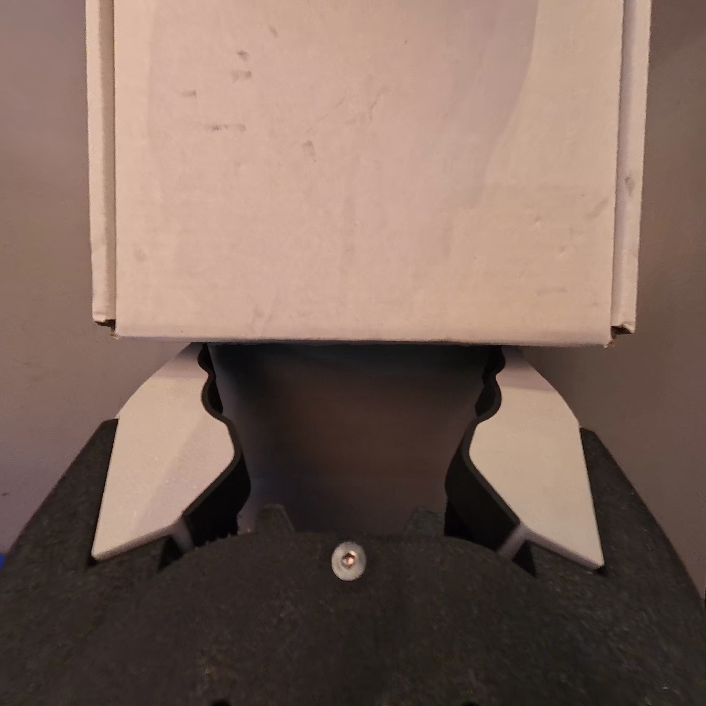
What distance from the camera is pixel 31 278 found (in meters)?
0.142

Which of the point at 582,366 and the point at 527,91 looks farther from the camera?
the point at 582,366

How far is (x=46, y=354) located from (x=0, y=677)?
14.8 cm

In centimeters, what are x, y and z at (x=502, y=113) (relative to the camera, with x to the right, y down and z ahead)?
(4.1, -6.6, 8.2)

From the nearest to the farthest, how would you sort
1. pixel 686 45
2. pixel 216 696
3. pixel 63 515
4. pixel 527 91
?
pixel 216 696, pixel 63 515, pixel 527 91, pixel 686 45

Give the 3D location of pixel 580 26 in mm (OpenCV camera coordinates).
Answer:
(61, -88, 80)

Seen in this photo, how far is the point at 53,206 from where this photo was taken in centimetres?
14.1

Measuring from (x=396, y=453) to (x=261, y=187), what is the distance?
11.8 cm

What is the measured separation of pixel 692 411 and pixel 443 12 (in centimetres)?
18.4

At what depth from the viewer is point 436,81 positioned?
82mm

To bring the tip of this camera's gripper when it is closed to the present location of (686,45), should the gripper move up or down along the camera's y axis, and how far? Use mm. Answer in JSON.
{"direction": "up", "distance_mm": 131}

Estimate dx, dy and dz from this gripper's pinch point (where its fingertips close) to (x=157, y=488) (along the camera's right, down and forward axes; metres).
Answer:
(-0.041, 0.038, -0.080)

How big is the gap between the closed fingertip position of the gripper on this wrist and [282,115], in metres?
0.086

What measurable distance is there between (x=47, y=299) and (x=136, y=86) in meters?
0.115

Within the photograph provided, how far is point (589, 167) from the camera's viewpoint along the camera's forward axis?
8.1 cm

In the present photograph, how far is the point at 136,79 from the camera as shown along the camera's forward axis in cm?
8.3

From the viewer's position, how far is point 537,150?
82 millimetres

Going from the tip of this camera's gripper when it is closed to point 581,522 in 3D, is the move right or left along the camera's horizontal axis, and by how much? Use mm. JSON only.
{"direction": "right", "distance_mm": 47}

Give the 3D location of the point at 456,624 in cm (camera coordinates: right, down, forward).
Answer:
(1.5, 3.9, 4.3)

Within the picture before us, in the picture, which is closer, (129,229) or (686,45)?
(129,229)

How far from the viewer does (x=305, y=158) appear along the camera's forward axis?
83 millimetres

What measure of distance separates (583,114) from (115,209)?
13.4 centimetres

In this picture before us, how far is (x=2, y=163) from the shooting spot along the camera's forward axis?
0.466ft

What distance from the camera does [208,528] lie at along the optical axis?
2.55 inches

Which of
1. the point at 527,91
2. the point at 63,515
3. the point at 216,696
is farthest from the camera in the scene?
the point at 527,91

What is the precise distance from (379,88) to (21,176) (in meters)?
0.177

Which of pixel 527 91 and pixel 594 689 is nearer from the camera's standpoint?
pixel 594 689
